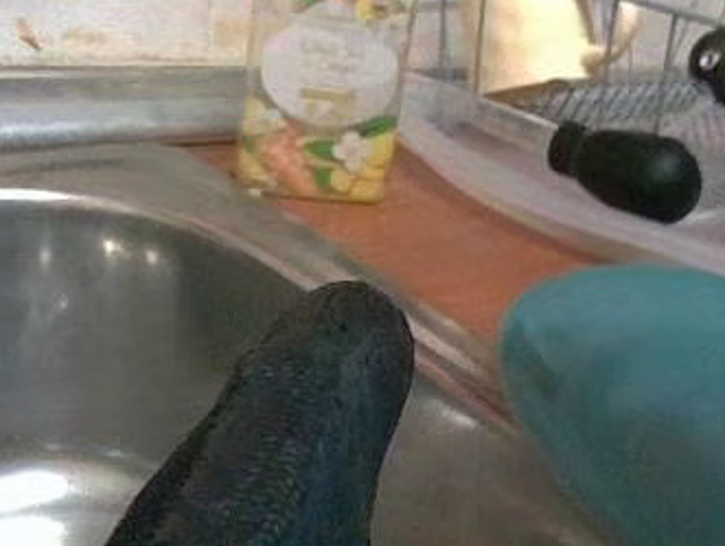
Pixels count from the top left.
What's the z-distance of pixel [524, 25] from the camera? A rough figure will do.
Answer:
506 mm
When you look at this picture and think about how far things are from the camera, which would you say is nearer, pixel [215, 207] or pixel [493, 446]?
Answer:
pixel [493, 446]
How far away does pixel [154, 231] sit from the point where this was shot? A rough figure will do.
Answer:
381 mm
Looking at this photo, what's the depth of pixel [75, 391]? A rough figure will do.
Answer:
402 mm
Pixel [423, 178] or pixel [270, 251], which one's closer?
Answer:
pixel [270, 251]
